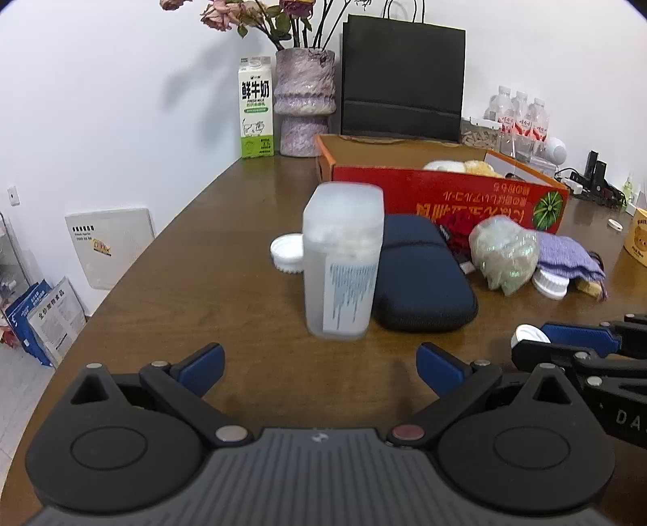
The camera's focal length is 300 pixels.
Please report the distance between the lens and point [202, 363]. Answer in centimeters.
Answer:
11.6 centimeters.
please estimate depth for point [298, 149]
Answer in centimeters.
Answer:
61.1 centimeters.
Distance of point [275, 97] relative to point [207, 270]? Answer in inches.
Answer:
18.7 inches.
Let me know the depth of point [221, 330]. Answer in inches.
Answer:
7.7 inches.
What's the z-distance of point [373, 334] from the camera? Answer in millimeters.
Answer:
196 millimeters.
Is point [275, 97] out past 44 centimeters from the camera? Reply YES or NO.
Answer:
YES.
